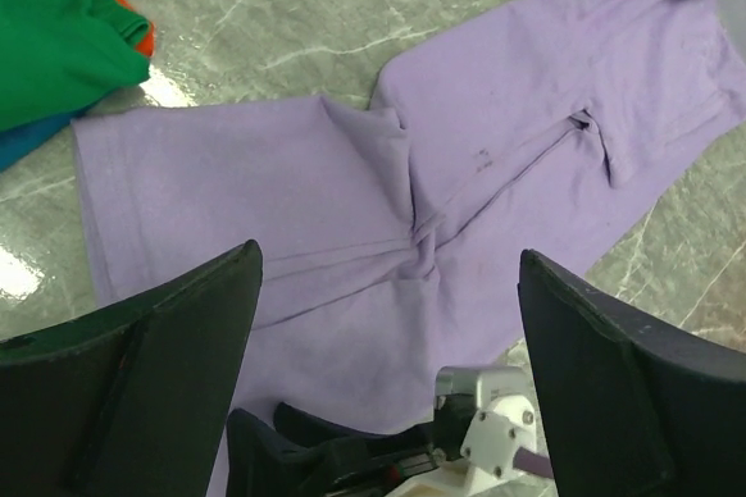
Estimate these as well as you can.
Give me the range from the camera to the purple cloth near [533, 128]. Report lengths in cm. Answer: roughly 41.3 cm
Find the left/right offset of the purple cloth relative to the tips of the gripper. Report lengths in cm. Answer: right 10.6 cm
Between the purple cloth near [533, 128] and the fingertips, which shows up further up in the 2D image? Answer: the purple cloth near [533, 128]
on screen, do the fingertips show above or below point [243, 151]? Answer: below
